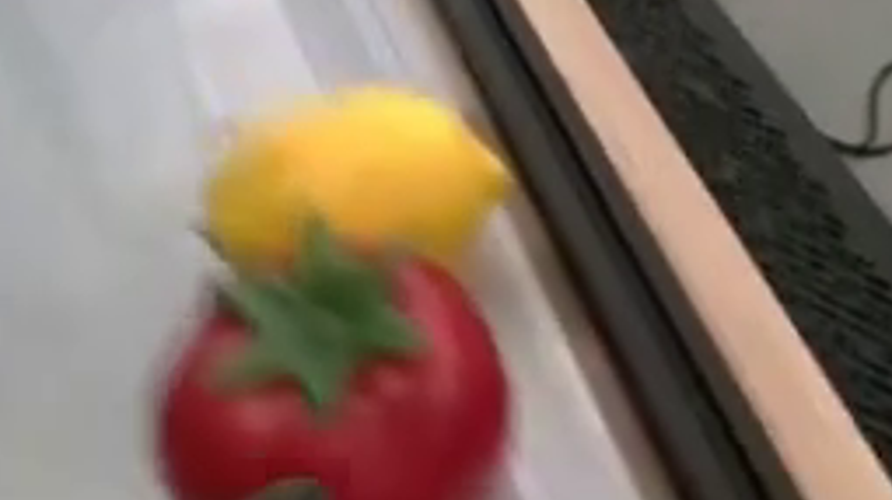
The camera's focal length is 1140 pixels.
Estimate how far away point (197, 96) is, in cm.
35.1
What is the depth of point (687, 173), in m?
0.313
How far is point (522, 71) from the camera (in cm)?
32.6
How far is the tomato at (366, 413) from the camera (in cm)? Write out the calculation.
Real span ≈ 6.2 cm
Edge pixels: (191, 341), (495, 466)
Span in pixels = sqrt((495 - 191)^2 + (466 - 341)^2) = 329 px
Depth = focal length * real span / span in pixels = 1140 * 6.2 / 329 = 21.5 cm
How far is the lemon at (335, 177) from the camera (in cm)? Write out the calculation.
Real span ≈ 7.1 cm
Edge pixels: (207, 180), (508, 174)
Span in pixels = sqrt((508 - 207)^2 + (180 - 174)^2) = 301 px
Depth = focal length * real span / span in pixels = 1140 * 7.1 / 301 = 26.9 cm
